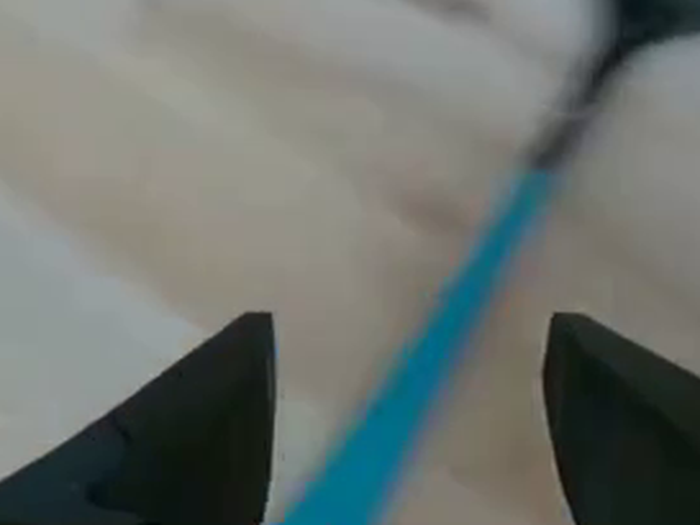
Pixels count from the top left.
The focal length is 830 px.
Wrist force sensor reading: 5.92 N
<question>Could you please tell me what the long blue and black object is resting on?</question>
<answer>The long blue and black object is resting on a pale, whitish-beige surface.</answer>
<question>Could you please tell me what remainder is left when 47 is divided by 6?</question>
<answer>The remainder is 5, because 6 times 7 is 42 and 47 minus 42 is 5.</answer>
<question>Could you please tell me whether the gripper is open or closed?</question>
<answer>The gripper is open, with a gap between its two dark fingers.</answer>
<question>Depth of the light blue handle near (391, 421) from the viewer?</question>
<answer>In camera coordinates, the light blue handle near (391, 421) has a depth of 171 mm.</answer>
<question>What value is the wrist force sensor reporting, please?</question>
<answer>It reports 5.92 N.</answer>
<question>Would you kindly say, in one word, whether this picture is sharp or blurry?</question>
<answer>Blurry.</answer>
